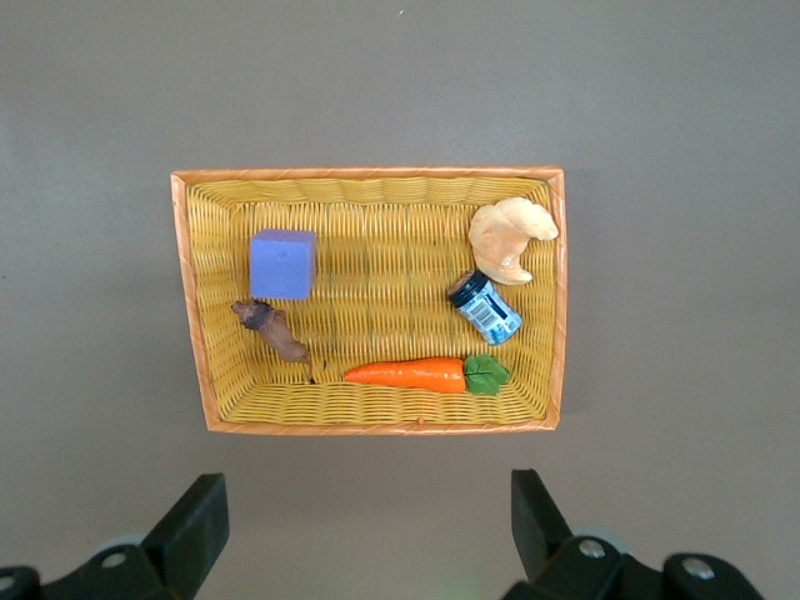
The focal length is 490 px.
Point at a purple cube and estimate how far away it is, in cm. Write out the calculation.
Pixel: (281, 255)
Edges: (282, 230), (282, 299)
Apparent size = 299 − 230 = 69 px
Physical size ≈ 7.3 cm
Distance = focal length × physical size / apparent size = 490 × 7.3 / 69 = 51.8 cm
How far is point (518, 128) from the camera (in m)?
0.53
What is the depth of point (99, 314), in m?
0.58
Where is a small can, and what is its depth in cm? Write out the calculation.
Pixel: (473, 294)
Edges: (460, 280), (510, 336)
Apparent size = √((510 − 460)² + (336 − 280)²) = 75 px
Physical size ≈ 8.1 cm
Distance = focal length × physical size / apparent size = 490 × 8.1 / 75 = 52.9 cm
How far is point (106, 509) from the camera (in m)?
0.63
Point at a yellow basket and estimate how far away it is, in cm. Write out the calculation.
Pixel: (390, 228)
Edges: (188, 303), (566, 298)
Apparent size = √((566 − 188)² + (303 − 298)²) = 378 px
Physical size ≈ 39.3 cm
Distance = focal length × physical size / apparent size = 490 × 39.3 / 378 = 50.9 cm
